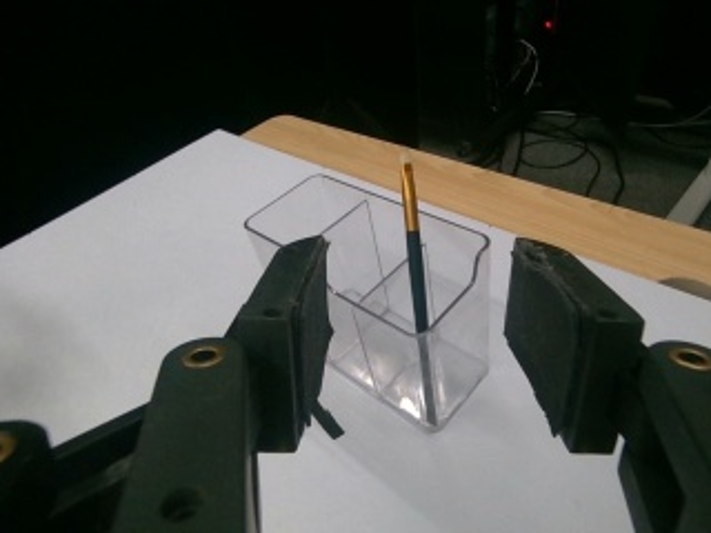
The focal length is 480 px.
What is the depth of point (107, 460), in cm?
6.5
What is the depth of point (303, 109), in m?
1.476
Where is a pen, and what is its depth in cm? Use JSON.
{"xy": [409, 200], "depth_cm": 24.7}
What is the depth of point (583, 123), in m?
1.854
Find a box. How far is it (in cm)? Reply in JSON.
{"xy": [418, 371], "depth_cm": 23.0}
